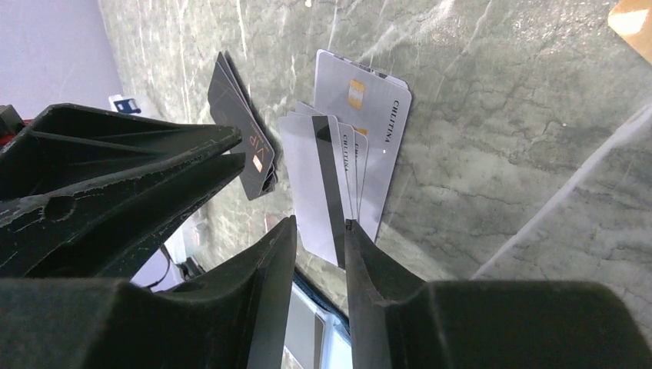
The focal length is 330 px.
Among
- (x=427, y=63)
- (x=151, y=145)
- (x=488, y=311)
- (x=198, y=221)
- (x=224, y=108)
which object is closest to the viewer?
(x=488, y=311)

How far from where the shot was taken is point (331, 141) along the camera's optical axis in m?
0.162

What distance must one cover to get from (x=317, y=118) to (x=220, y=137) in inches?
1.87

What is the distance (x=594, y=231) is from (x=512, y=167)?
0.087 ft

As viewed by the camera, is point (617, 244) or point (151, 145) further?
point (151, 145)

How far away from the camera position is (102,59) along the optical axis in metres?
0.588

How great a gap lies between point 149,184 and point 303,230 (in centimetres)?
10.1

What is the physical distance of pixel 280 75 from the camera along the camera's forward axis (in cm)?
18.4

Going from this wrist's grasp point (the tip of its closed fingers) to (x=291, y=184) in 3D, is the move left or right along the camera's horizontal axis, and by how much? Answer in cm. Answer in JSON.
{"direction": "left", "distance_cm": 1.9}

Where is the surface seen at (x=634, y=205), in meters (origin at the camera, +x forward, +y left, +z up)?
(0.080, -0.074, -0.006)

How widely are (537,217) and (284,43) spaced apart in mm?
139

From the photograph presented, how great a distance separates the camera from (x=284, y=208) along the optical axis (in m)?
0.230

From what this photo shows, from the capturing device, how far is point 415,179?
13.2 centimetres

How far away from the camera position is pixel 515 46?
9.0 cm

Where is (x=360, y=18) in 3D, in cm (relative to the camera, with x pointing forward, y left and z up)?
(12.8, -1.1, 6.4)

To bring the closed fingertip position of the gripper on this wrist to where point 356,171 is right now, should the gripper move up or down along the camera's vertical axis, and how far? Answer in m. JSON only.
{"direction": "up", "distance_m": 0.024}

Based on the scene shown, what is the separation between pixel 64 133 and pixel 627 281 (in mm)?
213

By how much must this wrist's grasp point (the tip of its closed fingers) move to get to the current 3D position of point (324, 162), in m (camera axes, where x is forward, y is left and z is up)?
(0.023, -0.002, 0.029)

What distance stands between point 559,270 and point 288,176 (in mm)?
151

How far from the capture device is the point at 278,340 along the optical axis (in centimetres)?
10.4

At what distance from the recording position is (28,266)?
0.341ft

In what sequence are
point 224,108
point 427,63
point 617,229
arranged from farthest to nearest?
point 224,108 → point 427,63 → point 617,229

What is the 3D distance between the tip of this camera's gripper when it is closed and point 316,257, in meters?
0.074

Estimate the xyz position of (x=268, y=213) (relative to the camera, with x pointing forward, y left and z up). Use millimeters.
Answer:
(254, 48, -23)

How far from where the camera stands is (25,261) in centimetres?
10.3

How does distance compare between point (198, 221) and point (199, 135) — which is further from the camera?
point (198, 221)
